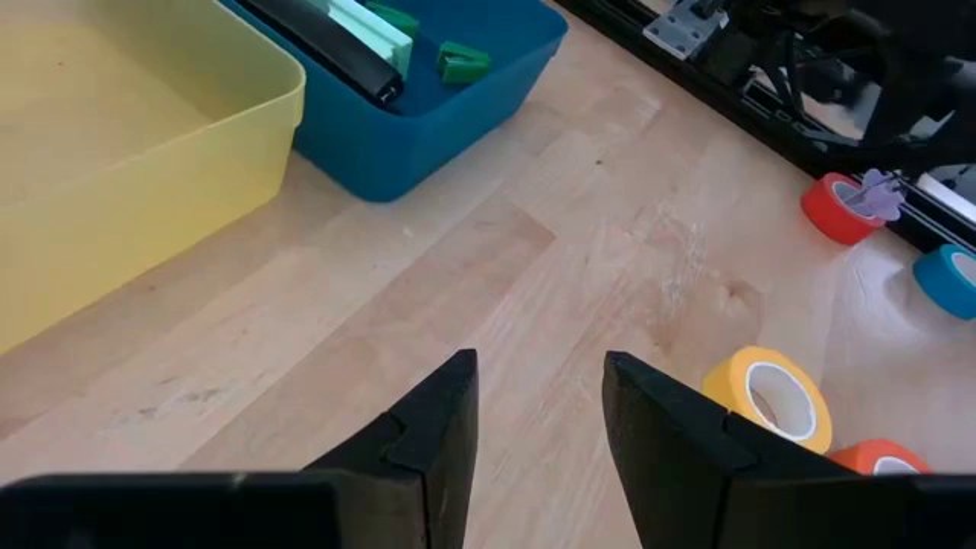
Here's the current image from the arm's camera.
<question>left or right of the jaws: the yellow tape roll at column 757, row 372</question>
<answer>right</answer>
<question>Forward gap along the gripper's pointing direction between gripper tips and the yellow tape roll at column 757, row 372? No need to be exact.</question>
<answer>roughly 5 in</answer>
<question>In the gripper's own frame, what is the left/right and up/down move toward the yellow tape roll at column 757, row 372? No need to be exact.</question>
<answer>right: 5 in / down: 3 in</answer>
